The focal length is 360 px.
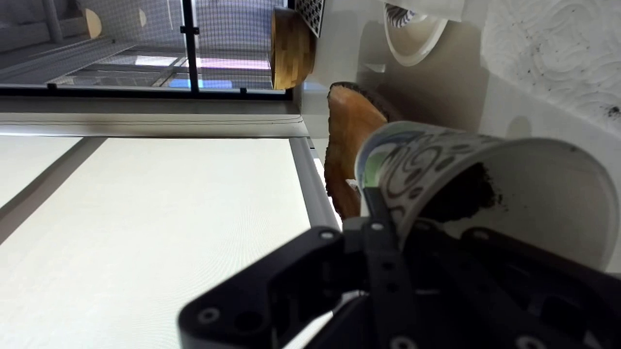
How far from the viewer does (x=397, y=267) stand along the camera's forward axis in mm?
96

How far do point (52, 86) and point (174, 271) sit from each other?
1231 mm

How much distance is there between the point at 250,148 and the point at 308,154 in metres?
0.246

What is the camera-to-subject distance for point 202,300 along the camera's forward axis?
0.090 metres

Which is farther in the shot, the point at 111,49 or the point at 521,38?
the point at 111,49

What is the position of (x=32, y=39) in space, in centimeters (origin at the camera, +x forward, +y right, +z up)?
(228.1, -179.8, 87.8)

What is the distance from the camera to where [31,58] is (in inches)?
86.17

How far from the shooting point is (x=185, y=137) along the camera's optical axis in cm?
151.6

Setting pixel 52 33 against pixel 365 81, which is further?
pixel 52 33

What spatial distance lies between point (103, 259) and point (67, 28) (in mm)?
2215

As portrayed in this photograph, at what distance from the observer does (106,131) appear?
144.3cm

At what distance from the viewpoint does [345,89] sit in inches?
25.70

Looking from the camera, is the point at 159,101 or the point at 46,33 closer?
the point at 159,101

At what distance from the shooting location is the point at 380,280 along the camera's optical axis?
0.091 meters

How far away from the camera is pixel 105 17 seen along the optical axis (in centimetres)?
223.8

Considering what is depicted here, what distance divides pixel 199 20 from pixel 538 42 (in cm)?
177.5

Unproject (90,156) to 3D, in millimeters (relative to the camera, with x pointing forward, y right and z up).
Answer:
(1290, -807, 70)

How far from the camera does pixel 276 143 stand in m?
1.570

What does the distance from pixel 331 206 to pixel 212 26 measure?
6.711 ft

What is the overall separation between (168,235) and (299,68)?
68.8cm

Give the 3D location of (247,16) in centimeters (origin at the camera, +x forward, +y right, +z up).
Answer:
(270.8, -50.3, 121.7)

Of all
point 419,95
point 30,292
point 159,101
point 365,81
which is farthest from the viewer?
point 159,101

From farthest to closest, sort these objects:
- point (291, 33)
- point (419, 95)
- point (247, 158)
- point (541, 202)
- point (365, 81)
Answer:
1. point (247, 158)
2. point (291, 33)
3. point (365, 81)
4. point (419, 95)
5. point (541, 202)
